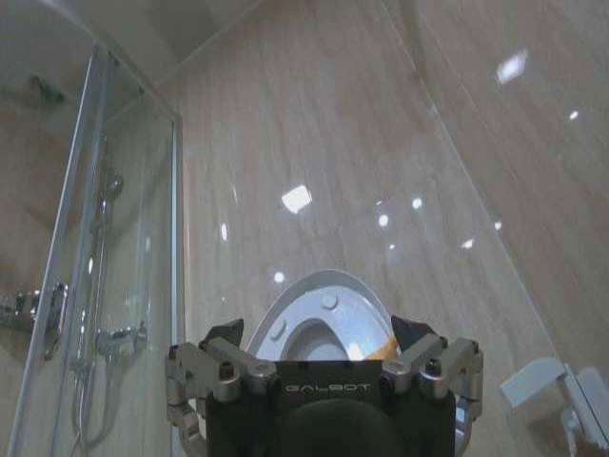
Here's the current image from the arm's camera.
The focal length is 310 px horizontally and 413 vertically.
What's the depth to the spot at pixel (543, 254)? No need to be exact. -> 25in
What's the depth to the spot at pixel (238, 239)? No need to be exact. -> 48in
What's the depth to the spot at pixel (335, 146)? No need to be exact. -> 46in
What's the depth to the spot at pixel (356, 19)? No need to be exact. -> 52in
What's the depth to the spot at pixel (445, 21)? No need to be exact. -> 29in
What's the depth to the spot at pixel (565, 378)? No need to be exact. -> 24in
